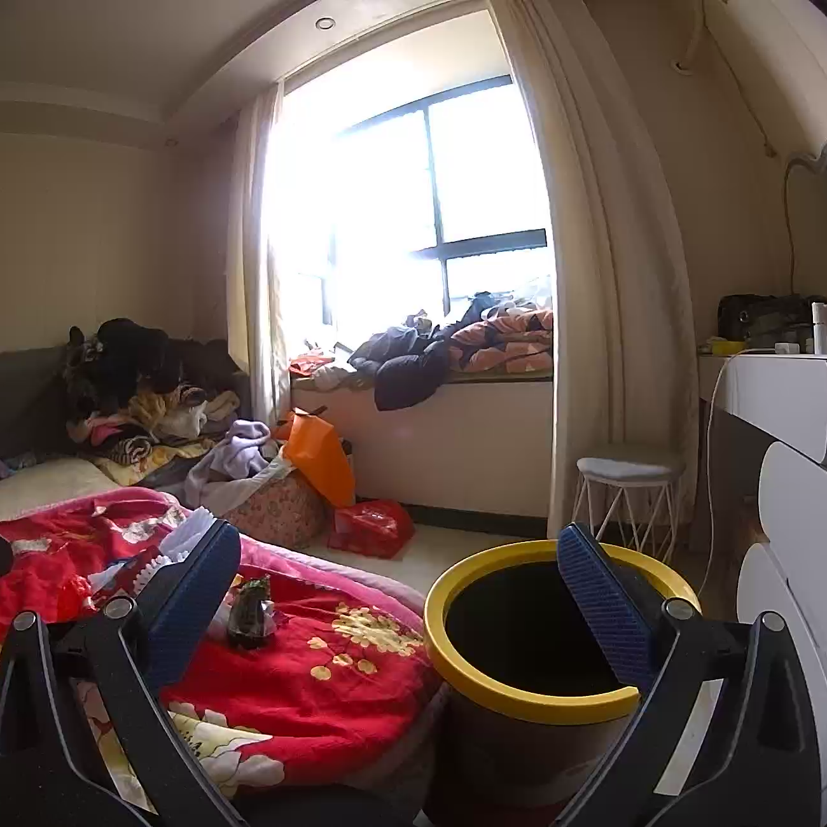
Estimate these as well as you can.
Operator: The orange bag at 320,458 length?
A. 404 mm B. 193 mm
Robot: A. 404 mm
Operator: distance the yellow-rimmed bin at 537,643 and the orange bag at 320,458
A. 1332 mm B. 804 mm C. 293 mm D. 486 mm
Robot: A. 1332 mm
